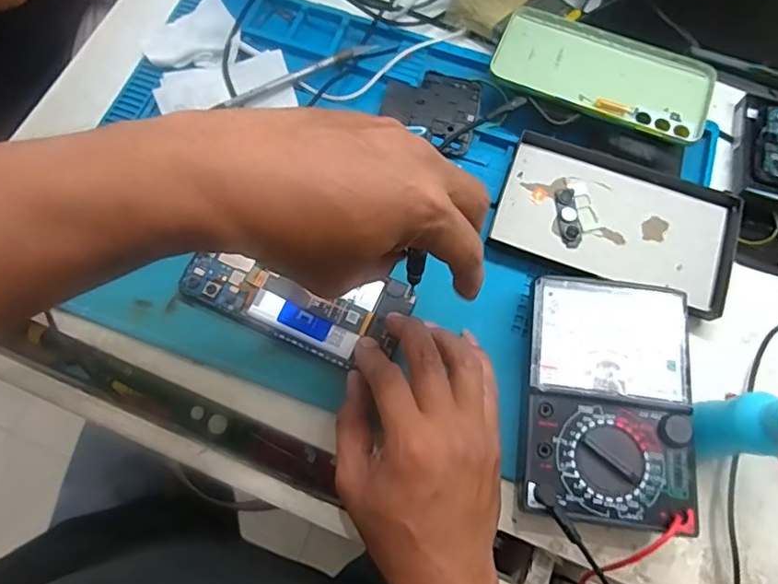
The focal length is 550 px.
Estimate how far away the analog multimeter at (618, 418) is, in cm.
35.6
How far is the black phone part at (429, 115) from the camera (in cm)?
45.3
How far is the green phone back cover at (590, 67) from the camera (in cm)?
44.0
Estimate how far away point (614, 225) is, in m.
0.416
